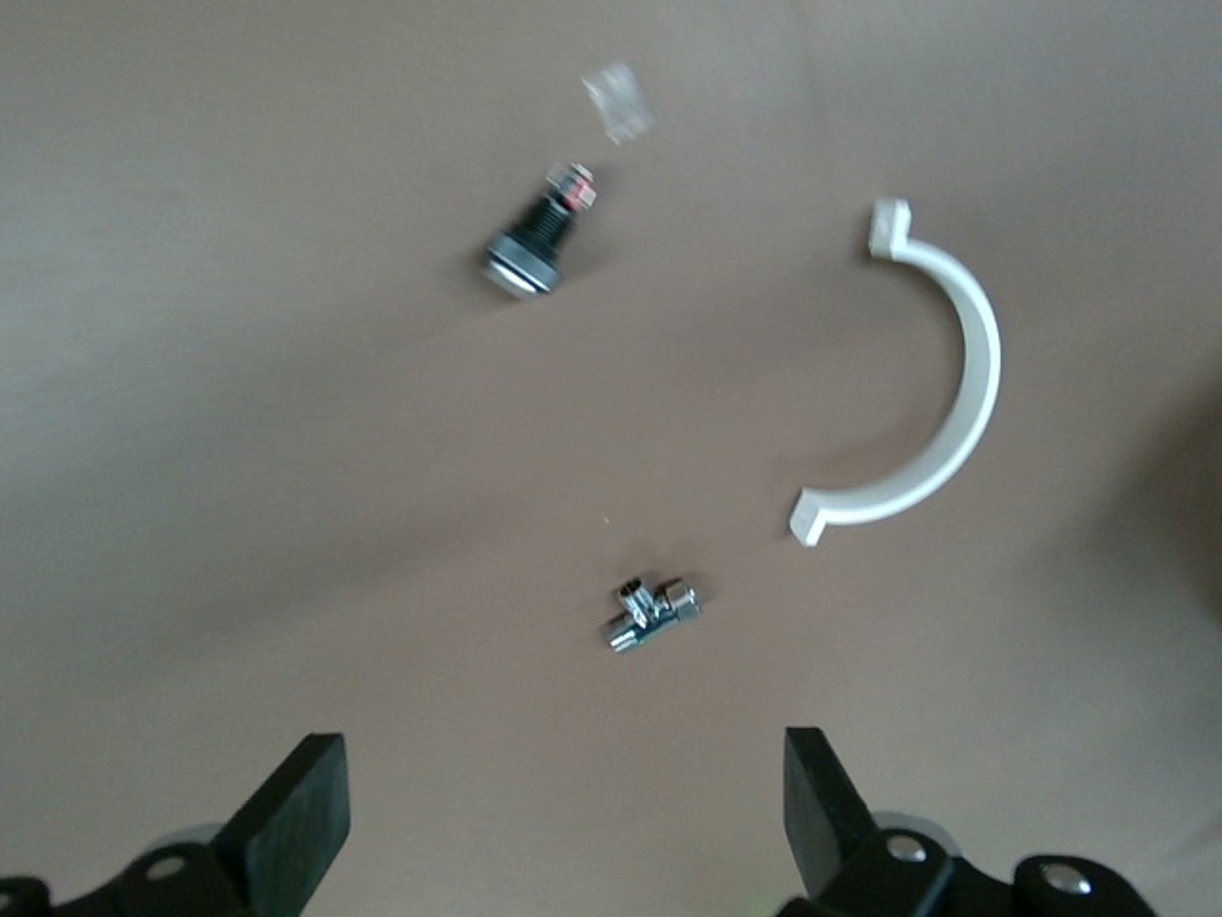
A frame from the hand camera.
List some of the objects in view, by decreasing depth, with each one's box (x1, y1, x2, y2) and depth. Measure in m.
metal pipe tee fitting: [609, 579, 701, 653]; 0.450 m
white curved plastic handle: [790, 201, 1001, 546]; 0.430 m

